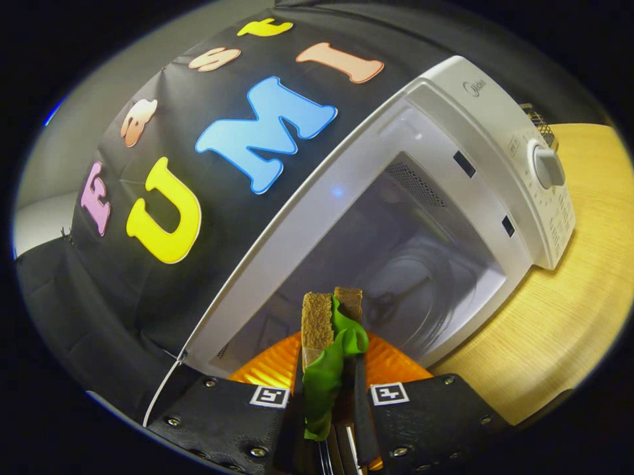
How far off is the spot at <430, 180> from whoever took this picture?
Around 13.2 cm.
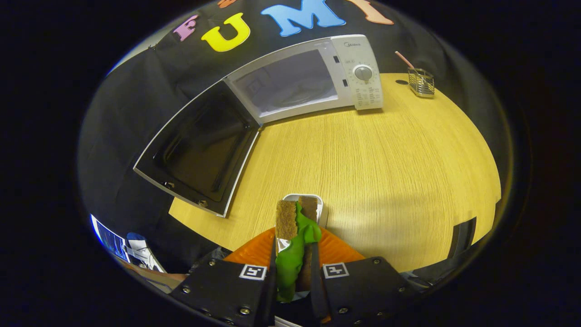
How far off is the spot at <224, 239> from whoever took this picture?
Around 28.6 cm.
